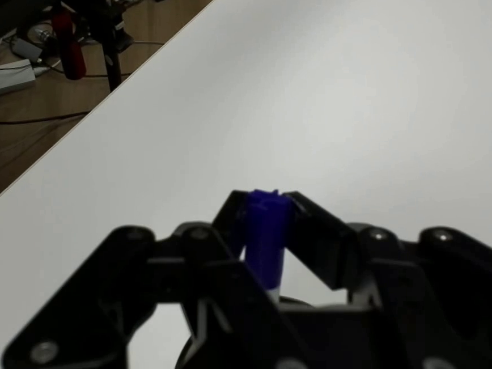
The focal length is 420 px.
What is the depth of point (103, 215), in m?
0.320
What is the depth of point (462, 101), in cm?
39.8
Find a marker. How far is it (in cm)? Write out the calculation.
Location: (268, 206)
Endpoints: (245, 240), (284, 247)
Span in the image = sqrt((284 - 245)**2 + (247 - 240)**2) = 40 px
Actual span ~ 1.5 cm
Depth = focal length * actual span / span in the image = 420 * 1.5 / 40 = 15.8 cm
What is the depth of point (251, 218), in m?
0.160
